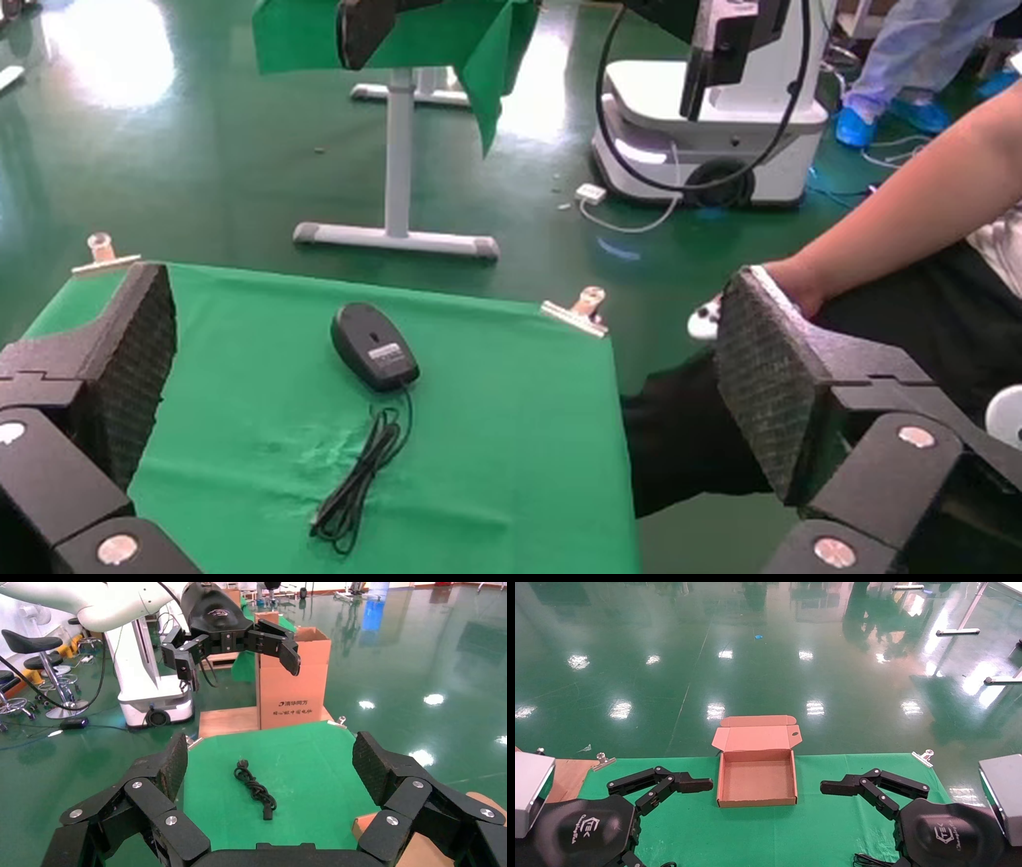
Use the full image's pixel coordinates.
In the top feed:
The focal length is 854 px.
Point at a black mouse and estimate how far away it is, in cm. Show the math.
Pixel: (375, 344)
Edge pixels: (349, 369), (396, 328)
Span in the image = sqrt((396 - 349)**2 + (369 - 328)**2) = 62 px
True span ~ 6.3 cm
Depth = focal length * true span / span in the image = 854 * 6.3 / 62 = 86.8 cm
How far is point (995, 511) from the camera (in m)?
0.10
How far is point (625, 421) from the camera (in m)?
0.82
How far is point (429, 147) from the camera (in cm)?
245.5
